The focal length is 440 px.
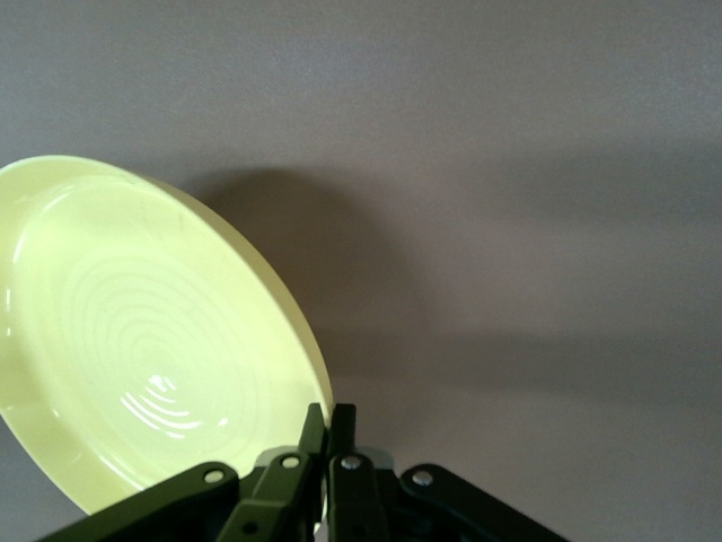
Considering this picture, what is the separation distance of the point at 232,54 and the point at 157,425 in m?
0.177

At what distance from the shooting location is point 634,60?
0.168m

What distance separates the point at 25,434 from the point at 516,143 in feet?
0.868

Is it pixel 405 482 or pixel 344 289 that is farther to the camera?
pixel 344 289

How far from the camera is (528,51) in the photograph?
0.571 feet

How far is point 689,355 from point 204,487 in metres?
0.212

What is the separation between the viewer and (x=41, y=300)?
0.649 ft

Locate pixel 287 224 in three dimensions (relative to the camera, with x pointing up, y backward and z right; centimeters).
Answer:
(2.4, -21.8, -3.8)

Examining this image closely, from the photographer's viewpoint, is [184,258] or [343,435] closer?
[343,435]

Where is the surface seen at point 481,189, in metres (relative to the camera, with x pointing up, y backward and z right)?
(0.037, -0.195, 0.052)

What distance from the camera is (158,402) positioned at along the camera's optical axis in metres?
0.203

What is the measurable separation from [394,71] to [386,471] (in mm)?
156

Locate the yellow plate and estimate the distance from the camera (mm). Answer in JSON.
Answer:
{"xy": [124, 340], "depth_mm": 195}

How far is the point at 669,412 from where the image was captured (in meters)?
0.211

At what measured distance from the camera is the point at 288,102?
0.654ft

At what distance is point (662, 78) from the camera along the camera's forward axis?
0.168m

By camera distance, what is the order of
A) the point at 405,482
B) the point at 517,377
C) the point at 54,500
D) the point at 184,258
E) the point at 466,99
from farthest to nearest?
1. the point at 54,500
2. the point at 517,377
3. the point at 466,99
4. the point at 184,258
5. the point at 405,482

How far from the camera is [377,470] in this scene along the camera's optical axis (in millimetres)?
122
